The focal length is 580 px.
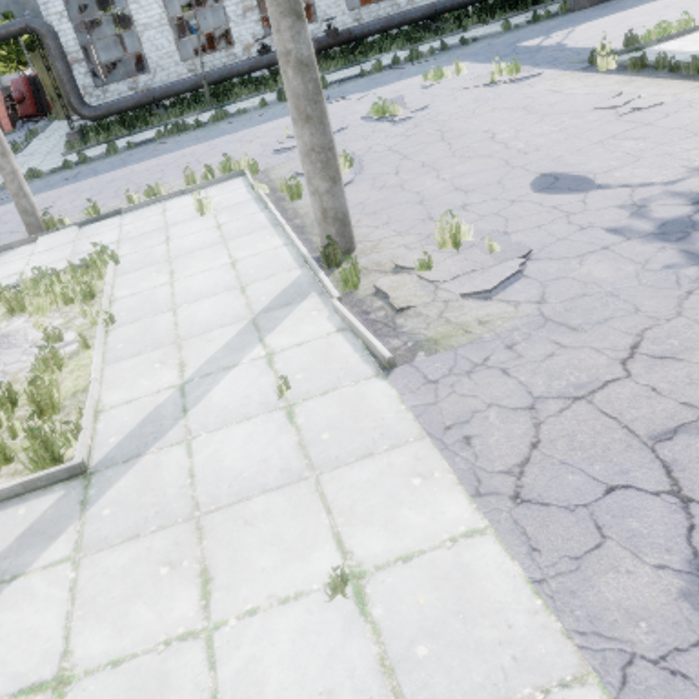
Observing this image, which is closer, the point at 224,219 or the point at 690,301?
the point at 690,301

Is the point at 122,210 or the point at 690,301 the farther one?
the point at 122,210

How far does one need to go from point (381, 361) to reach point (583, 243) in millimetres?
3058

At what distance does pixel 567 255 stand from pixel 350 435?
3.63 metres

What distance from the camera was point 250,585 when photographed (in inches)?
162

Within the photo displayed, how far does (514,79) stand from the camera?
50.2ft

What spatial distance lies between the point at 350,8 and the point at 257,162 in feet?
78.2

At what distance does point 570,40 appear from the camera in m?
17.9

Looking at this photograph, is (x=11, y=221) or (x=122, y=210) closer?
(x=122, y=210)

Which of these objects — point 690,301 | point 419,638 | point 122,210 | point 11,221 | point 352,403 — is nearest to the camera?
point 419,638

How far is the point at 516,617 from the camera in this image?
12.1ft

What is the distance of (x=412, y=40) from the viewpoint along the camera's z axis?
2522 cm

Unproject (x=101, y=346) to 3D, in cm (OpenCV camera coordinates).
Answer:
(-327, -4, 725)

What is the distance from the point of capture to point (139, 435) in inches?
224

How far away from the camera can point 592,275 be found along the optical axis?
663 centimetres

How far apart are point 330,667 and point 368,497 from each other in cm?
126

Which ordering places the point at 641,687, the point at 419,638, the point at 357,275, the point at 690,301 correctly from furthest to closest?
the point at 357,275 → the point at 690,301 → the point at 419,638 → the point at 641,687

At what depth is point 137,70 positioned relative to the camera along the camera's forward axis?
37.7m

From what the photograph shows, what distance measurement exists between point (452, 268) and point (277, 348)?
2408mm

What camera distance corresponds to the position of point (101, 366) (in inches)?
273

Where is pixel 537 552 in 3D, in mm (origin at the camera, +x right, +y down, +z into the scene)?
(1142, 1255, 4016)

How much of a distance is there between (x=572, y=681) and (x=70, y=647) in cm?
309

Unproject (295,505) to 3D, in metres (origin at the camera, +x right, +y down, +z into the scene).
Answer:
(-0.45, 1.19, 4.64)
